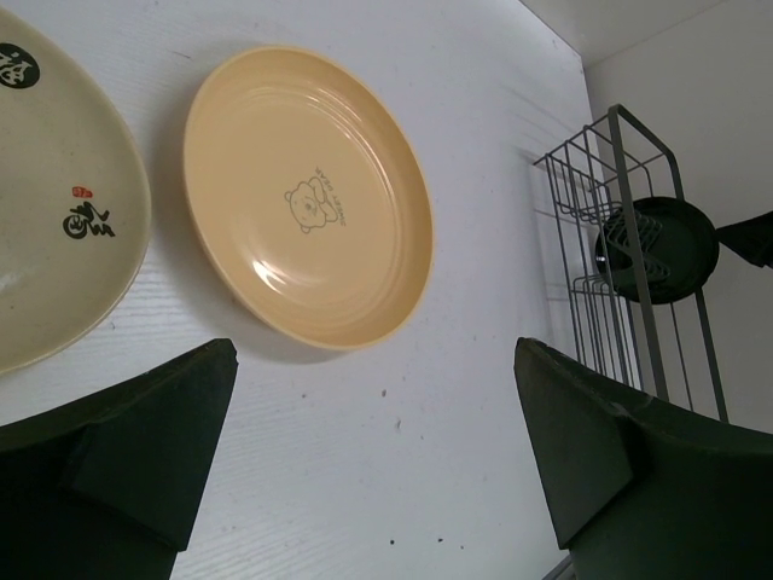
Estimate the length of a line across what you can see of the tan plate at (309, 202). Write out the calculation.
Physical span: about 19.2 cm
Edge pixels: (243, 55), (373, 342)
Span in the image = sqrt((373 - 243)^2 + (342 - 55)^2) = 315 px
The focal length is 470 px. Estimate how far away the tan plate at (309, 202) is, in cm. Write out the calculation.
Distance from the camera = focal length * physical span / span in the image = 470 * 19.2 / 315 = 28.6 cm
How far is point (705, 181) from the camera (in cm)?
72.2
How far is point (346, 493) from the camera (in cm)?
30.6
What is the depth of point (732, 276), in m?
0.699
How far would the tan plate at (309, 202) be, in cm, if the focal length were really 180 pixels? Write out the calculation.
Distance from the camera = focal length * physical span / span in the image = 180 * 19.2 / 315 = 11.0 cm
